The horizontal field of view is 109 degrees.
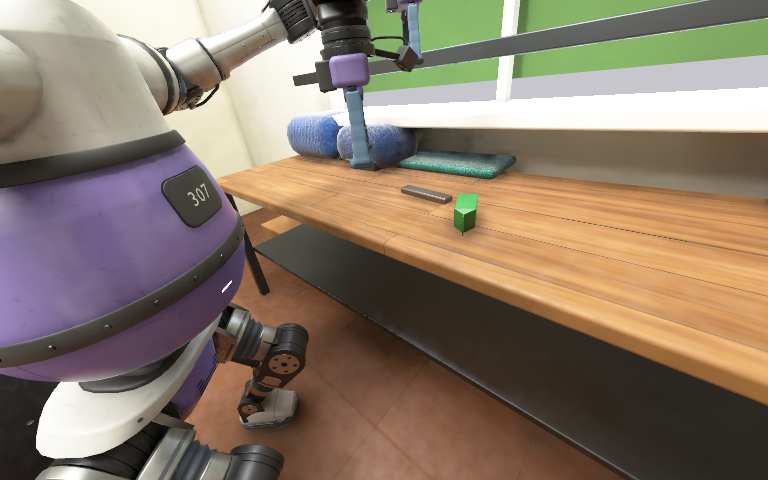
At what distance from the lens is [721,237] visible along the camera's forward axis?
20.80 inches

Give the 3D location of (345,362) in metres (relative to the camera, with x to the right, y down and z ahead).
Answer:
(-0.165, 0.525, 1.193)

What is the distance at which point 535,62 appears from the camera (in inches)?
39.62

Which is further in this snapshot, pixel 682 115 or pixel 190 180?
pixel 682 115

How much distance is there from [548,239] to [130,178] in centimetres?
71.7

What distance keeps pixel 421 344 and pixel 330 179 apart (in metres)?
0.716

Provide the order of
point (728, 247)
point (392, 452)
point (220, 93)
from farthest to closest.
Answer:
point (220, 93)
point (392, 452)
point (728, 247)

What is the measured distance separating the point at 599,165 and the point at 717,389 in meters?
0.670

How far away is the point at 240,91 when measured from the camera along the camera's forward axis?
229.4cm

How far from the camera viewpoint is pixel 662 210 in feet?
2.097

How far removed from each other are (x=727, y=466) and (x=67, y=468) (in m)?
1.186

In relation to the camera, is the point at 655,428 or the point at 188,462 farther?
the point at 655,428

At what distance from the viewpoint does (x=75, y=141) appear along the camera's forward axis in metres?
0.328

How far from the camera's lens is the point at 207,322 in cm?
48.4

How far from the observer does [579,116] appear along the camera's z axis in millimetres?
703

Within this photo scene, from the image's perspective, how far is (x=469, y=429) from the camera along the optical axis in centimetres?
92.0

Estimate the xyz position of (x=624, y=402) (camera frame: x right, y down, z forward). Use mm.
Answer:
(571, 386, 661)

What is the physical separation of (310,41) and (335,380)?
1740 mm

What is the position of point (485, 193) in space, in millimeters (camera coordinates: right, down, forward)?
(305, -140, 837)

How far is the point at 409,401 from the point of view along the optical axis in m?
1.020

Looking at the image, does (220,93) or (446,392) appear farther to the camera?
(220,93)

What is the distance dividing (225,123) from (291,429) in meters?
2.538

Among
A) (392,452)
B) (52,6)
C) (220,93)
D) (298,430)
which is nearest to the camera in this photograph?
(52,6)
